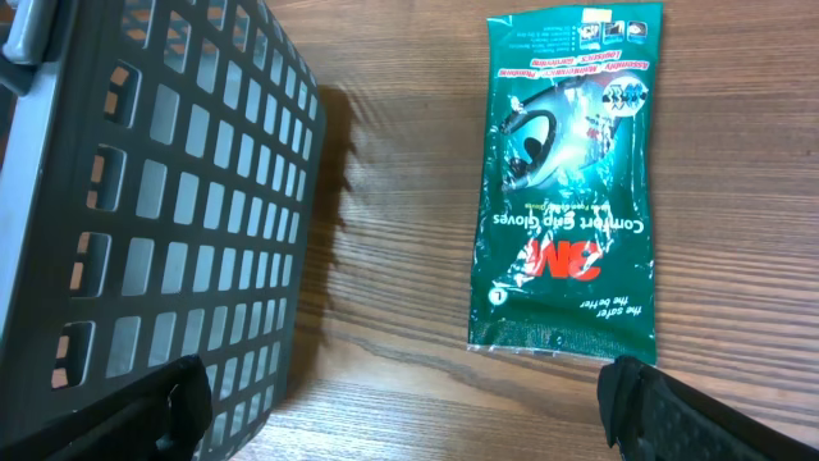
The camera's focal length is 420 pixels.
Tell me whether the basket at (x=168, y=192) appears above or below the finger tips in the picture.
above
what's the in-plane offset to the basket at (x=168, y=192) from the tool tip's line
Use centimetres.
left 11.8, then up 0.1
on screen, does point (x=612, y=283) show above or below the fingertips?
above
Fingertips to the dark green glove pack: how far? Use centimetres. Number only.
28.5
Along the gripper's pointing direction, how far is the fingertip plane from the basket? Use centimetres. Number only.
11.8
